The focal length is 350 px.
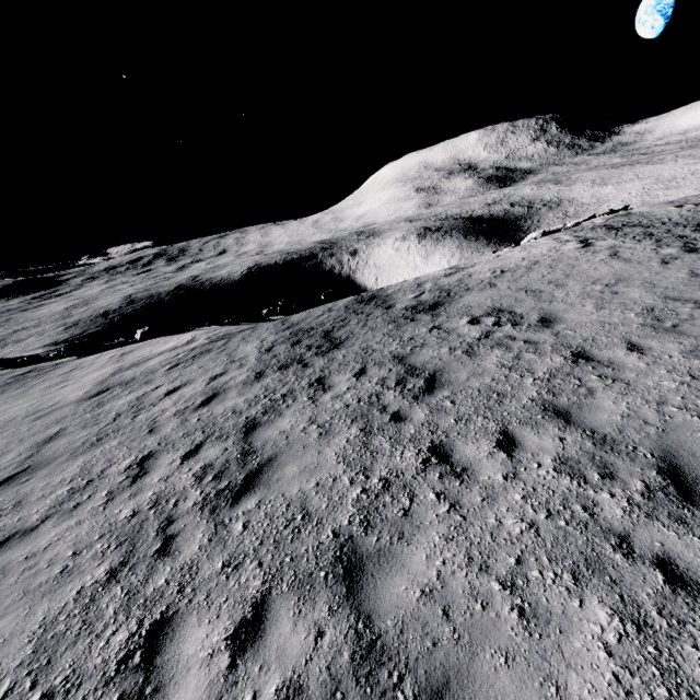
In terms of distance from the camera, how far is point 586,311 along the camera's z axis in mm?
9398

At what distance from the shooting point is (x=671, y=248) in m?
13.2

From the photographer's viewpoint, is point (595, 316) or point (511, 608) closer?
point (511, 608)

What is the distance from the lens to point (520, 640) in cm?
303

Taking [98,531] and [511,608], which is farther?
[98,531]

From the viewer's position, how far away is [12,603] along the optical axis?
4492mm

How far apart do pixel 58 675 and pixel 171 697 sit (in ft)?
4.65

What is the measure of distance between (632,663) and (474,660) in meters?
1.19

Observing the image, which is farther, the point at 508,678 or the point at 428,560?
the point at 428,560

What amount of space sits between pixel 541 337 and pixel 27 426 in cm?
1437

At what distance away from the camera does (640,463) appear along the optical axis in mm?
4480

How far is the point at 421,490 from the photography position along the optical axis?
482 centimetres

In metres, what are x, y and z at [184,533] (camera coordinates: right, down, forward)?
(-2.37, 2.63, 5.02)

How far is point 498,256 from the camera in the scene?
783 inches

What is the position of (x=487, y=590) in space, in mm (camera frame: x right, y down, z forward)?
(1358, 2375, 3463)

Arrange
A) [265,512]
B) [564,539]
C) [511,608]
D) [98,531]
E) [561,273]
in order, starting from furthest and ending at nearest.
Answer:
[561,273], [98,531], [265,512], [564,539], [511,608]

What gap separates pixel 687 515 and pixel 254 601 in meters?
4.73

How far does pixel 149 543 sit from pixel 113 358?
1406cm

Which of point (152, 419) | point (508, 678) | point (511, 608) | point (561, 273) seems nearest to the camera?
point (508, 678)

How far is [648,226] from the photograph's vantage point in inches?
696

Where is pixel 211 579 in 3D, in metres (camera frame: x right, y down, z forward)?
(-1.66, 2.75, 4.20)

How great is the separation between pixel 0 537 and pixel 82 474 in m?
1.52

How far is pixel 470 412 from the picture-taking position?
6.25 m
